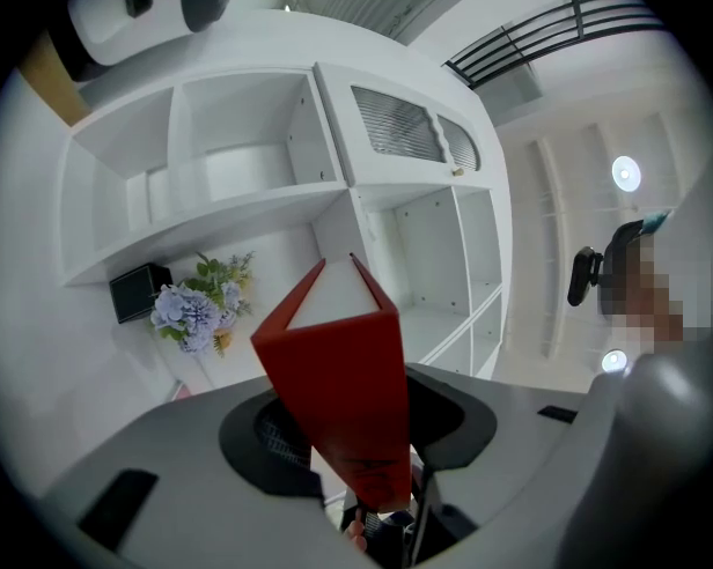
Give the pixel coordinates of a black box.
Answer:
(140,289)

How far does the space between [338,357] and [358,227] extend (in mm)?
262

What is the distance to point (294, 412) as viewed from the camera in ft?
0.183

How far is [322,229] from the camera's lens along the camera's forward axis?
42.6cm

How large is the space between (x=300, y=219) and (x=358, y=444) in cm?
41.9

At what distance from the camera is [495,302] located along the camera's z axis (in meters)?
0.661

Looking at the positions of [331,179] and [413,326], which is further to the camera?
[413,326]

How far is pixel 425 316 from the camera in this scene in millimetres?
584

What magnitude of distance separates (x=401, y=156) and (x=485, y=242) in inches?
23.01

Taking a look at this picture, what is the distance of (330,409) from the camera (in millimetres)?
57

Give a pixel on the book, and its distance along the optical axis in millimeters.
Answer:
(343, 391), 55 millimeters

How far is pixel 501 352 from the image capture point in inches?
137.34

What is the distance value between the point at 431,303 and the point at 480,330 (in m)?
0.414

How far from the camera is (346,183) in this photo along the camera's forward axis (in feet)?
0.861

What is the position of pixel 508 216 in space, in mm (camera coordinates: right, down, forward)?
(1484, -656, 1320)

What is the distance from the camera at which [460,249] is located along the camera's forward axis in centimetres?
45.2

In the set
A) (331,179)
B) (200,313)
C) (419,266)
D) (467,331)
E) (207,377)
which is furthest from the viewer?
(419,266)

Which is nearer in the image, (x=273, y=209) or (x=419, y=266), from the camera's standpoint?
(x=273, y=209)

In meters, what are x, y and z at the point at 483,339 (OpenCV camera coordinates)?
(0.631, 0.276, 0.741)
